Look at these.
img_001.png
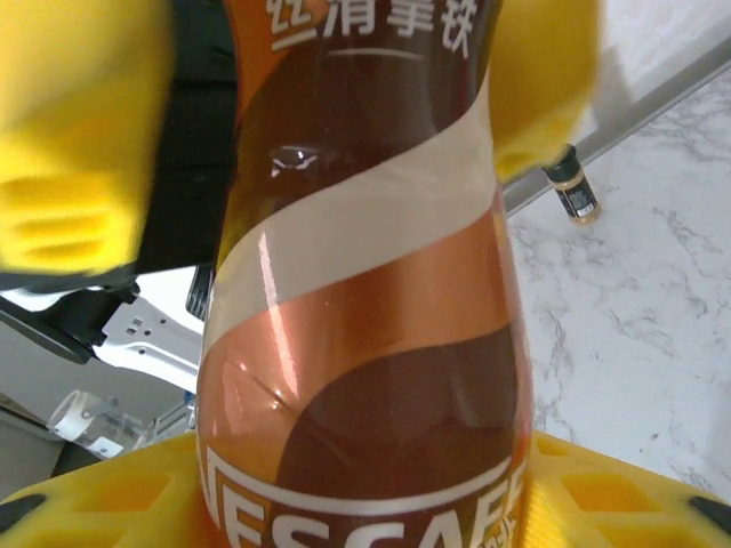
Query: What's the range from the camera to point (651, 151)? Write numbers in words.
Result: Five hundred seventy-eight millimetres.
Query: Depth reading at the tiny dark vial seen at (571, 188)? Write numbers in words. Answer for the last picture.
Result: Five hundred twenty-eight millimetres.
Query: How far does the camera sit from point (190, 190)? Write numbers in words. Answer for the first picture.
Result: One hundred fifteen millimetres.
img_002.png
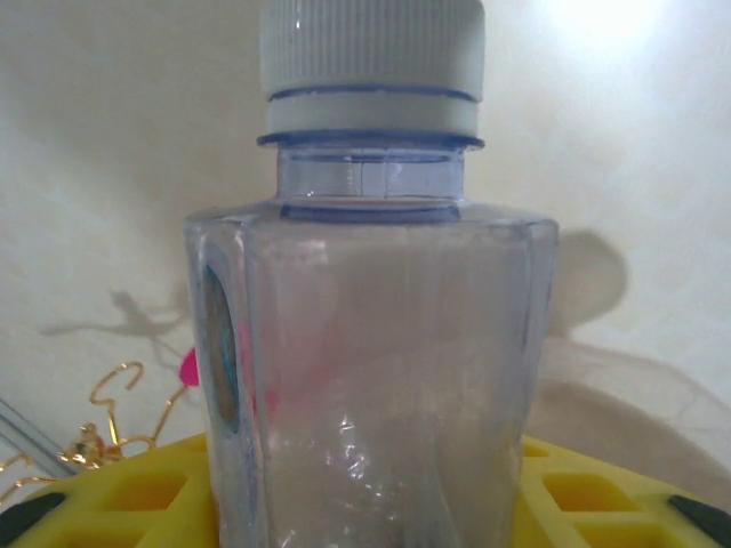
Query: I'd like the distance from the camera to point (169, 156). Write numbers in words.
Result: Three hundred thirty-one millimetres.
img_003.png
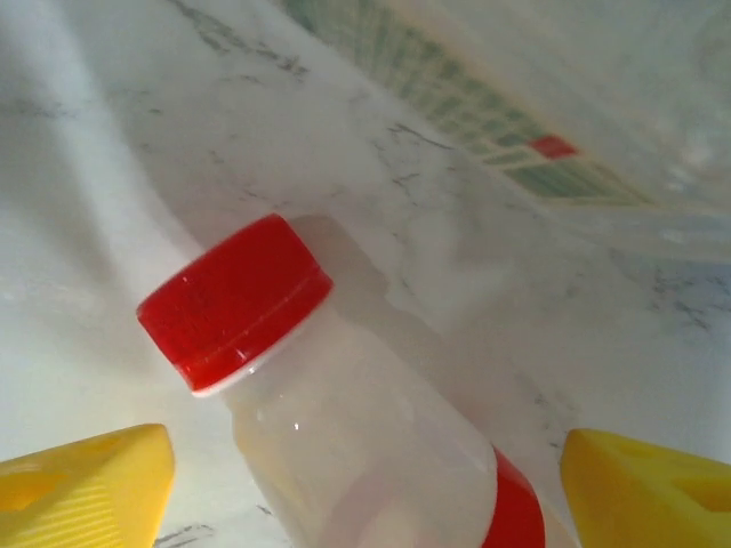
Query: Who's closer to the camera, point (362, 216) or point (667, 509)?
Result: Point (667, 509).
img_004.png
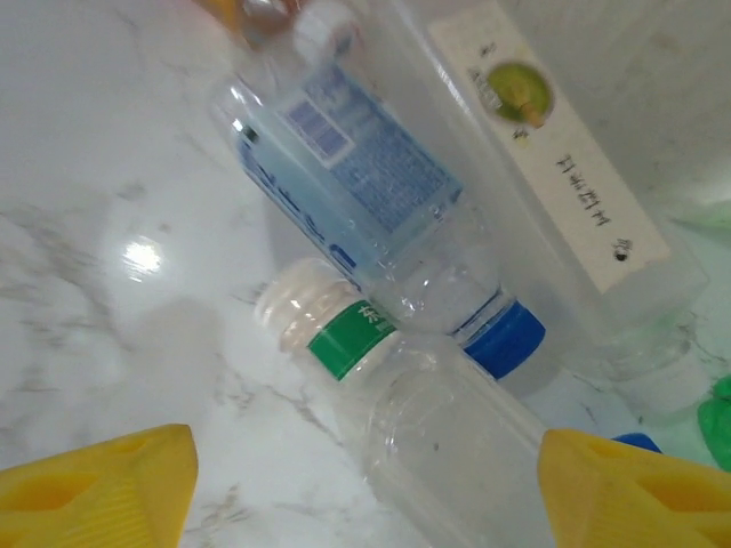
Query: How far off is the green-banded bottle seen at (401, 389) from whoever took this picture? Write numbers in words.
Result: One hundred fifty-eight millimetres.
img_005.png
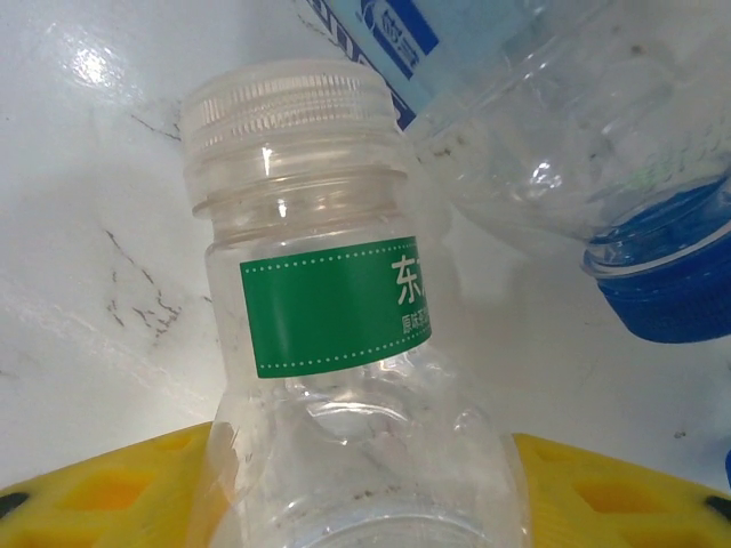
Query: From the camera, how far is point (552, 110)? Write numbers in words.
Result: One hundred twelve millimetres.
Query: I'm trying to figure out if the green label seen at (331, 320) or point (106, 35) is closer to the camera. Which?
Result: The green label seen at (331, 320).
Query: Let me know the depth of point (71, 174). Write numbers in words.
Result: One hundred six millimetres.
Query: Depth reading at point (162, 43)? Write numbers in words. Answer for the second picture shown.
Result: Two hundred eighty millimetres.
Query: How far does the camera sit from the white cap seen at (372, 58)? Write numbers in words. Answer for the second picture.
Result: Sixty-five millimetres.
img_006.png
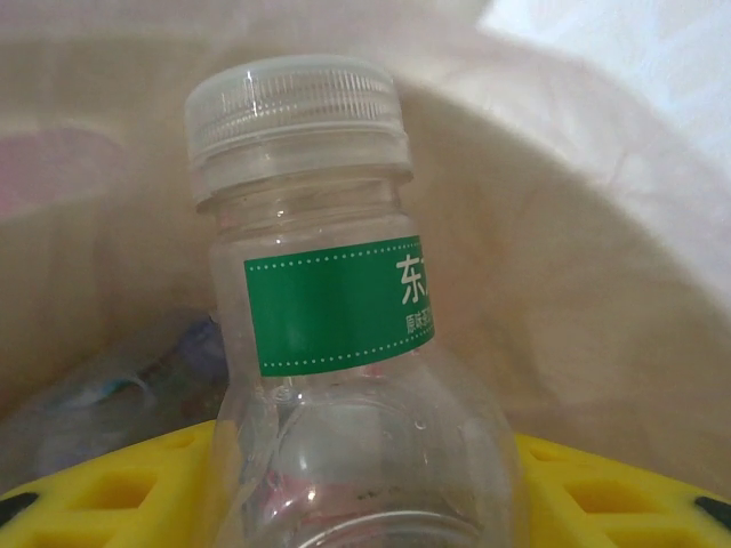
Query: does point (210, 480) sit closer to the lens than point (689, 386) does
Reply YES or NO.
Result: YES.
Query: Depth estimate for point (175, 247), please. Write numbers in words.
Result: One hundred seventy-nine millimetres.
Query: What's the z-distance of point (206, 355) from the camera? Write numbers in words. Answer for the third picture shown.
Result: Seventy-one millimetres.
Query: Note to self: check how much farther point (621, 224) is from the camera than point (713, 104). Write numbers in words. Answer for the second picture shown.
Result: Fifty-two millimetres.
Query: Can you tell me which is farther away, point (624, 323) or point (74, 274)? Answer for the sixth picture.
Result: Point (74, 274).
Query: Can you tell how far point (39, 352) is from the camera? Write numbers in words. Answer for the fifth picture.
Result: One hundred twelve millimetres.
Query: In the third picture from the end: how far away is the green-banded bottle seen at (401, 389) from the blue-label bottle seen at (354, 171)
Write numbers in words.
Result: Eighty-one millimetres.
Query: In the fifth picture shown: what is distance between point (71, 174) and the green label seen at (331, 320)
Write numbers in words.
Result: Eighty millimetres.
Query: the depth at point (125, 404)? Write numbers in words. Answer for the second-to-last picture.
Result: One hundred sixteen millimetres.
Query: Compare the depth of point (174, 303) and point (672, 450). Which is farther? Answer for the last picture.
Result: Point (174, 303).
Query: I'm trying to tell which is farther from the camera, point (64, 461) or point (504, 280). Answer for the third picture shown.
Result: Point (504, 280).
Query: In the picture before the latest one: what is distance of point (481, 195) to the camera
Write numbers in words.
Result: One hundred fourteen millimetres.
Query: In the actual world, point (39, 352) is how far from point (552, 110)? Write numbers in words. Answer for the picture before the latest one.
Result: One hundred forty-two millimetres.
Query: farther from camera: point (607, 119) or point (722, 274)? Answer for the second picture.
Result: Point (722, 274).
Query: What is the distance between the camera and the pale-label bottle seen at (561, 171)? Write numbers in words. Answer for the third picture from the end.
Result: One hundred sixty-six millimetres.
